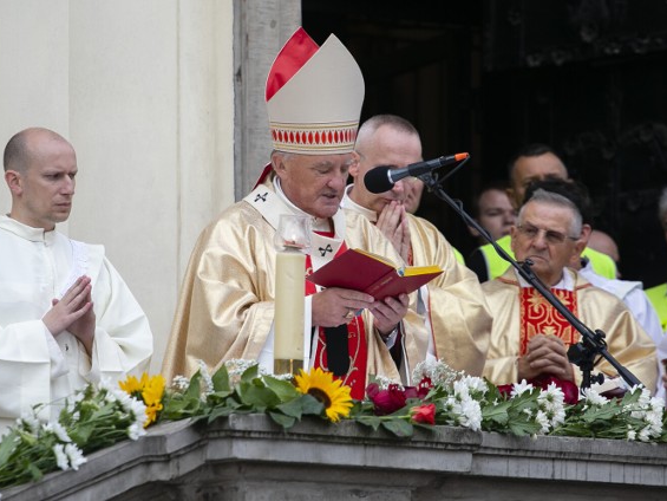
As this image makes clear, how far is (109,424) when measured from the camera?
11365 mm

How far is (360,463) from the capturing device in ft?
38.5

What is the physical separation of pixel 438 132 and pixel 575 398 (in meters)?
12.6

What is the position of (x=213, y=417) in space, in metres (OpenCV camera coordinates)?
(-0.34, 0.47, 11.31)

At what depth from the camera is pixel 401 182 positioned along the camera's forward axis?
17032 millimetres

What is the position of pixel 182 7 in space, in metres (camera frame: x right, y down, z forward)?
(-0.67, -1.08, 18.03)

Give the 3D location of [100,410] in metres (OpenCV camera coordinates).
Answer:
(-0.66, 0.45, 11.44)

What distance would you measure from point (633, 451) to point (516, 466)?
0.55m

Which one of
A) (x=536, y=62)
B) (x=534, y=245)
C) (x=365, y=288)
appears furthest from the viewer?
(x=536, y=62)

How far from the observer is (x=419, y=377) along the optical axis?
14.4 m

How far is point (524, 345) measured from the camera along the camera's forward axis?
1758 centimetres

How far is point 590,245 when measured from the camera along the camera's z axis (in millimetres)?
21019

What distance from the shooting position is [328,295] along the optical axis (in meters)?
13.7

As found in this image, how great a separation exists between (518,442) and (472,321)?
3.77 meters

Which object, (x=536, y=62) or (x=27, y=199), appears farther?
(x=536, y=62)

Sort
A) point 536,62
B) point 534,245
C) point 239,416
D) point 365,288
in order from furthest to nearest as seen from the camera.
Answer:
point 536,62 → point 534,245 → point 365,288 → point 239,416

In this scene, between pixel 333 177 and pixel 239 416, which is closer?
pixel 239 416

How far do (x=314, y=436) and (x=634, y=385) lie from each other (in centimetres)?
267

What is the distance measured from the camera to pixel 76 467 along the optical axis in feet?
36.0

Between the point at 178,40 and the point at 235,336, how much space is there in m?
4.17

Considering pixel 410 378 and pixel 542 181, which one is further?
pixel 542 181

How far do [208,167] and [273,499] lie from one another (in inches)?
259

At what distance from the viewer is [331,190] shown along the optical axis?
1480 cm
